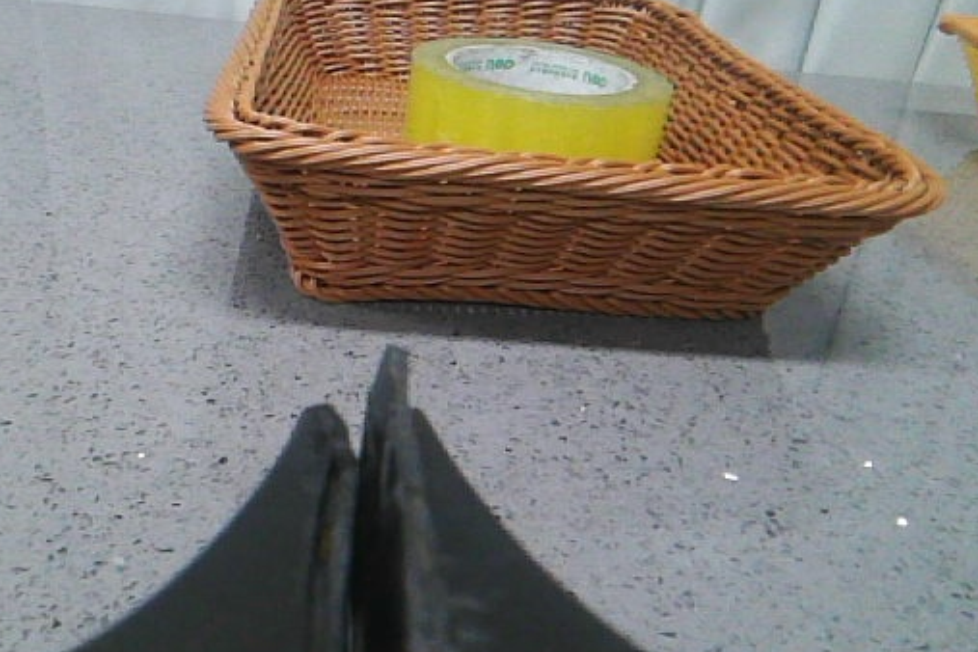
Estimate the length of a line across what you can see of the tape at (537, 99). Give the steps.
Physical size ≈ 10.5 cm
Edge pixels: (409, 86), (669, 109)
Apparent size = √((669 - 409)² + (109 - 86)²) = 261 px
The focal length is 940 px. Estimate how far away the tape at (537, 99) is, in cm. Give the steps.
Depth = focal length · physical size / apparent size = 940 · 10.5 / 261 = 37.8 cm
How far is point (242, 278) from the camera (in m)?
0.34
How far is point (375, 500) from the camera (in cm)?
10.2
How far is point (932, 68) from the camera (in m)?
0.78
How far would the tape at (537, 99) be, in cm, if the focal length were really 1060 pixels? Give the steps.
Depth = focal length · physical size / apparent size = 1060 · 10.5 / 261 = 42.6 cm
